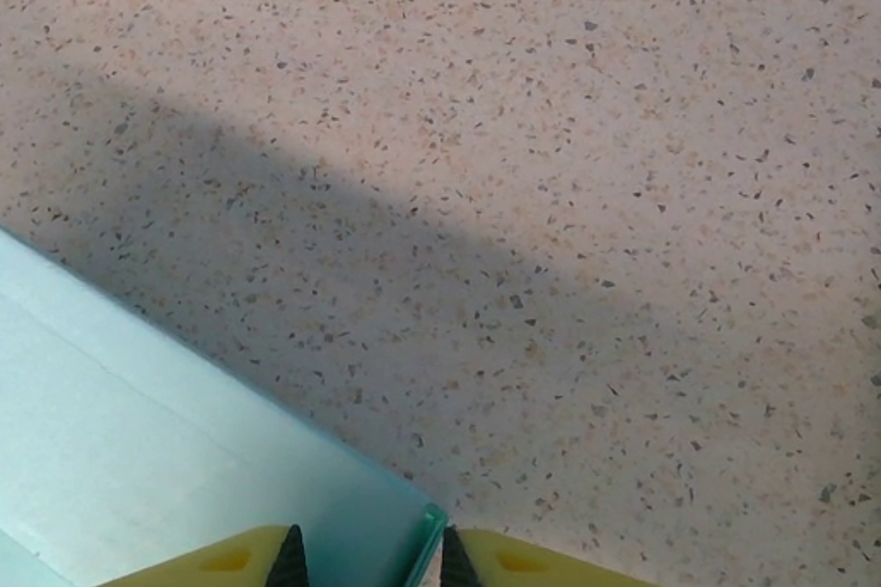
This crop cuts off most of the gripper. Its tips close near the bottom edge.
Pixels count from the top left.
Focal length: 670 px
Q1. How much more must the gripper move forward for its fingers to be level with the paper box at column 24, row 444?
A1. 16 millimeters

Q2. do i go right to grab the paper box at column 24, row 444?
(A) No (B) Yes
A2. A

